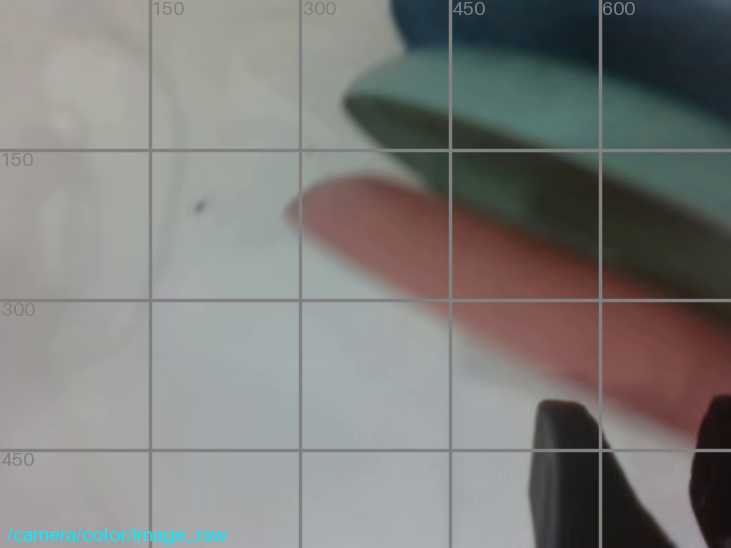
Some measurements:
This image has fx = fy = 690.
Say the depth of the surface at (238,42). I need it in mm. 375
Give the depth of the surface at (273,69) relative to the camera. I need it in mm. 372
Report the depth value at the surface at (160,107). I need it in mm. 383
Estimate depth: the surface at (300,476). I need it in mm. 375
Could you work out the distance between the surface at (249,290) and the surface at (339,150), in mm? 90
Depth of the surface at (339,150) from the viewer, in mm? 366
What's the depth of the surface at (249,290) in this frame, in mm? 377
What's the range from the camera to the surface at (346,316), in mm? 367
